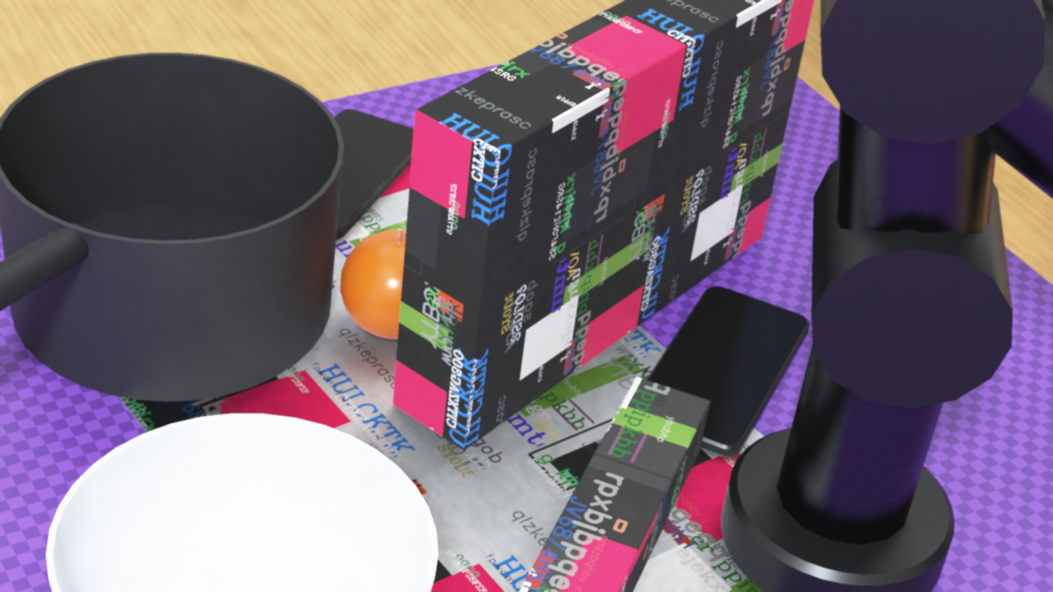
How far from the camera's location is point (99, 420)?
1.056 metres

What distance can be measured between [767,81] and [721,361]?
17.6 cm

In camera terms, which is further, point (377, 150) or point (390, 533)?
point (377, 150)

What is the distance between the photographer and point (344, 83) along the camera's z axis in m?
2.816

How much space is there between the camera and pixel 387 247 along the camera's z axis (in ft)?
3.637

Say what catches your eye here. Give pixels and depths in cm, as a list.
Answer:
- box [584,196]: 103.6 cm

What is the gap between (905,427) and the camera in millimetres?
939

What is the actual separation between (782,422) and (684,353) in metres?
0.075

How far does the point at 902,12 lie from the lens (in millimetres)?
783

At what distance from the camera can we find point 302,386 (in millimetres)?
1096

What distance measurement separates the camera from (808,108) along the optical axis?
1408 mm

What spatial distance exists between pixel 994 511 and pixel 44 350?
0.555 meters

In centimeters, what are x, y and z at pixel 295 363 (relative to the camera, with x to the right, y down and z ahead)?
(-13.7, 4.0, 111.1)

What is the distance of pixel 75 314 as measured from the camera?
3.421 ft

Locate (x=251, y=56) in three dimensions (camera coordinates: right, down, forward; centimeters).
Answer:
(-42.1, -36.6, 285.0)

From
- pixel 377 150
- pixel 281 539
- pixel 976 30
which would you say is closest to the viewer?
pixel 976 30

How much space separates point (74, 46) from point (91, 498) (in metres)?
2.021
